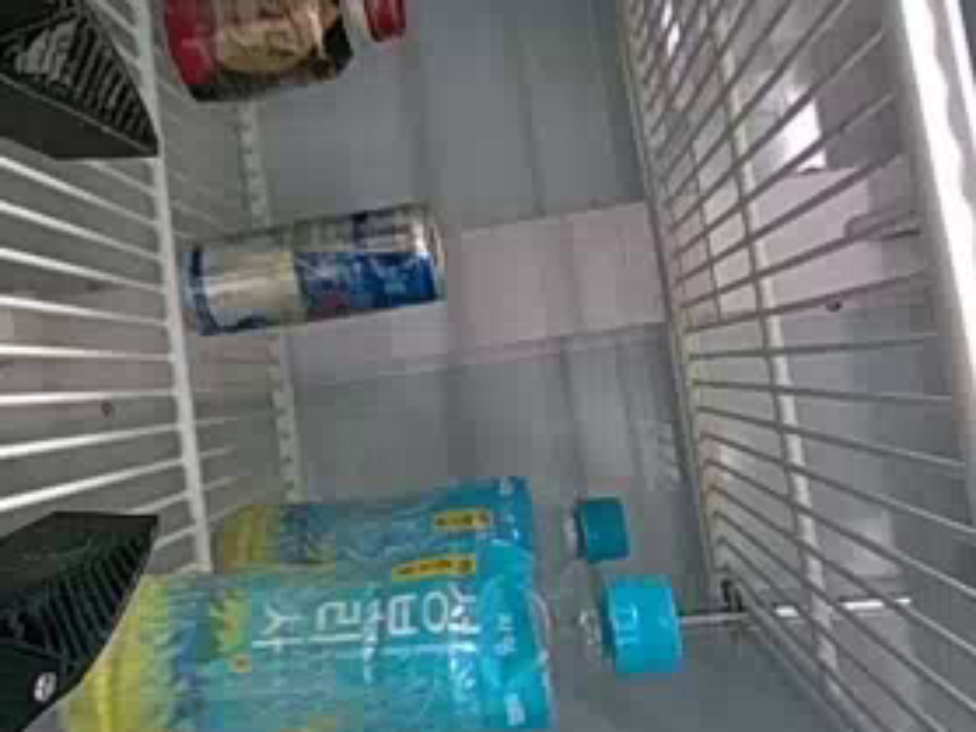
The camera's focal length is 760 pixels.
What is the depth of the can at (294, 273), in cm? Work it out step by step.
Actual size ~ 12.9 cm
Opposite edges: (185, 292), (437, 250)
Apparent size = sqrt((437 - 185)**2 + (292 - 250)**2) = 255 px
Distance = focal length * actual size / apparent size = 760 * 12.9 / 255 = 38.4 cm
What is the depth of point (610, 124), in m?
0.54
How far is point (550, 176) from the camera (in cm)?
54.5
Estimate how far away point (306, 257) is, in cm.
37.7
